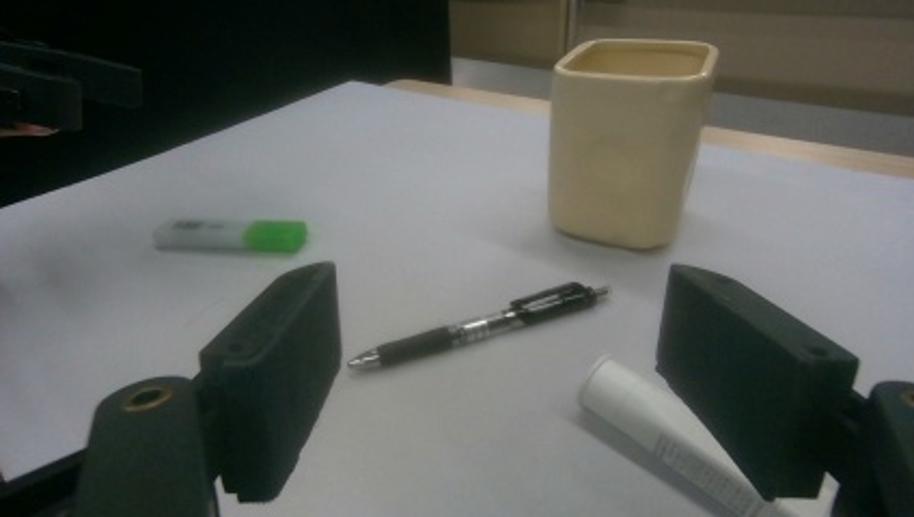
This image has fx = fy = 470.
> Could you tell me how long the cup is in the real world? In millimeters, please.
Roughly 132 mm at its longest.
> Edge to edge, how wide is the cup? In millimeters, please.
Close to 84 mm.
